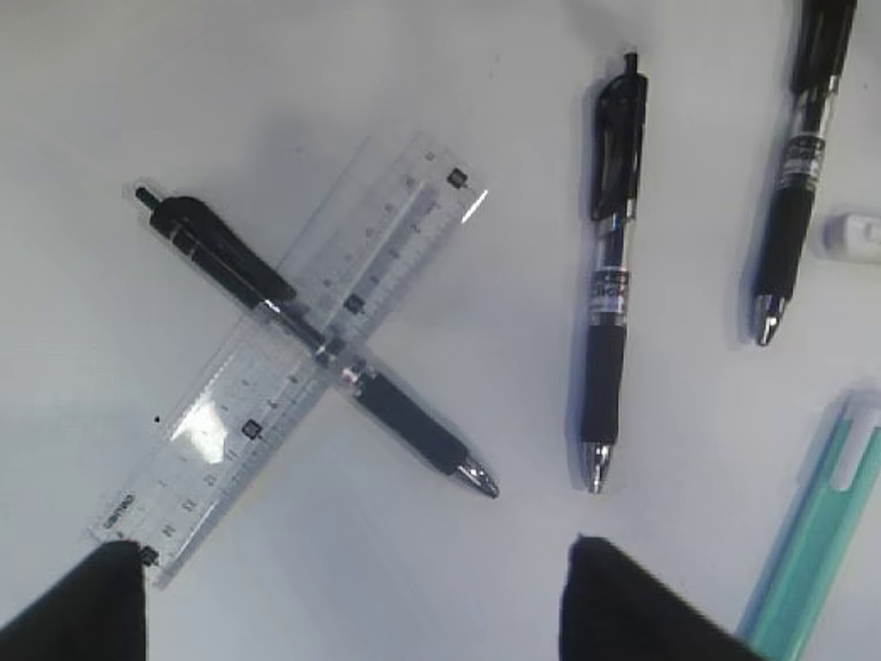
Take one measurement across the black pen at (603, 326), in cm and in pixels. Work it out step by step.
Actual span ~ 13.7 cm
Edges: (591, 490), (623, 74)
Apparent span = sqrt((623 - 591)**2 + (490 - 74)**2) = 417 px
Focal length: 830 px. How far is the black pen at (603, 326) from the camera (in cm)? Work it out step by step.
Depth = focal length * actual span / apparent span = 830 * 13.7 / 417 = 27.3 cm
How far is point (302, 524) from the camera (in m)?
0.26
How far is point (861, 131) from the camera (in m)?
0.30
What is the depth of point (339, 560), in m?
0.26
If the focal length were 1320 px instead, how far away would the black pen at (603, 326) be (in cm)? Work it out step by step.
Depth = focal length * actual span / apparent span = 1320 * 13.7 / 417 = 43.4 cm
